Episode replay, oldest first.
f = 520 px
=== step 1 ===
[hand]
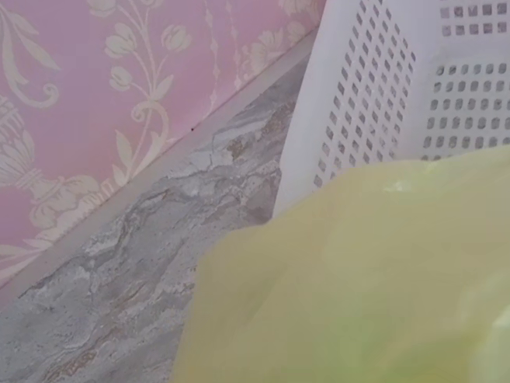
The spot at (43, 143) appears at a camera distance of 18.6 inches.
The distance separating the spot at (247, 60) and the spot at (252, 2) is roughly 2.0 inches.
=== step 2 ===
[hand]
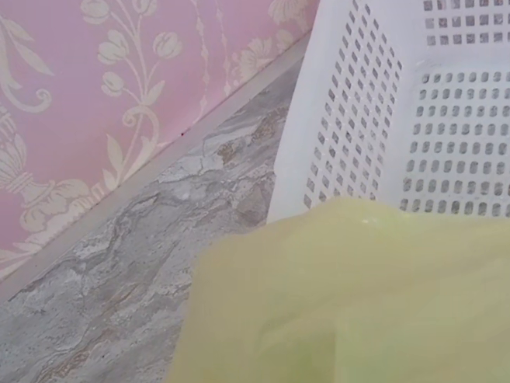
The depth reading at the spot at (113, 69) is 18.5 inches.
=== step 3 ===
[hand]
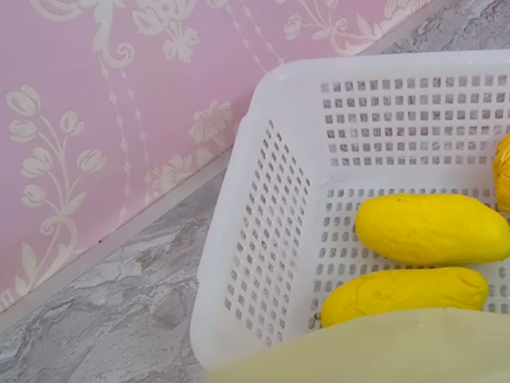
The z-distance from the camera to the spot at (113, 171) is 21.0 inches.
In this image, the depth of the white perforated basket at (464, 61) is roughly 16.0 inches.
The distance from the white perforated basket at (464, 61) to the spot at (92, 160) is 13.2 inches.
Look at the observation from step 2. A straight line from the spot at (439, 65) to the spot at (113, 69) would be 10.5 inches long.
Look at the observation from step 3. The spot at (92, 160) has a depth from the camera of 20.2 inches.
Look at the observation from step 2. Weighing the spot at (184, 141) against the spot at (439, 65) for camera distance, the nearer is the spot at (439, 65).
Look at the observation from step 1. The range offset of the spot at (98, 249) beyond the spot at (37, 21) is 2.7 inches.
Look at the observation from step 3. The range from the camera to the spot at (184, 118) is 21.5 inches.
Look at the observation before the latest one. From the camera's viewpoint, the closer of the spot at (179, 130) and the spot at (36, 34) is the spot at (36, 34).
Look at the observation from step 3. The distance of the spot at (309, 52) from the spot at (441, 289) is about 12.8 inches.
